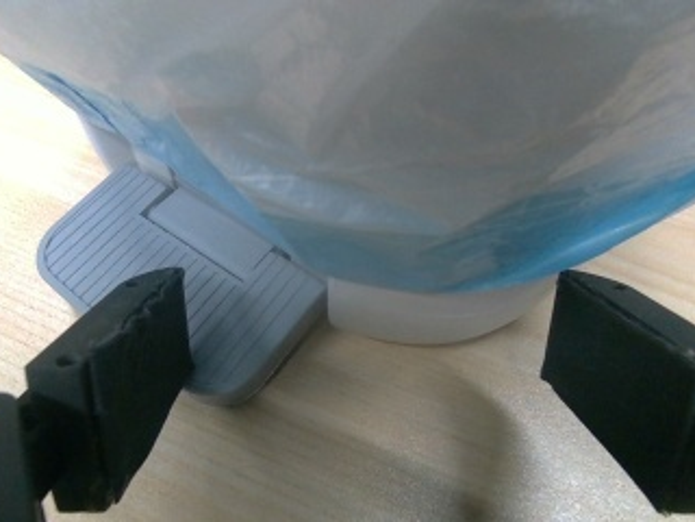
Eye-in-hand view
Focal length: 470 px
Is the camera more than 3 inches away from the foot pedal at (239, 314)? True or false?
True
whether the point at (376, 309) is farther from the viewer than the point at (161, 301)
True or false?
True
What distance separates the point at (337, 405) from the camera in inches? Number only.
4.5
What's the 3D distance the point at (376, 309) to the point at (161, 301) in inches? Number only.
1.9
depth of the point at (129, 453)
I need it in inches. Number only.
2.7
Which is the more faraway one, the point at (220, 355) or the point at (476, 105)?
point at (220, 355)
Any idea how far the foot pedal at (239, 314) is from the point at (583, 355) in inches? Number only.
2.5
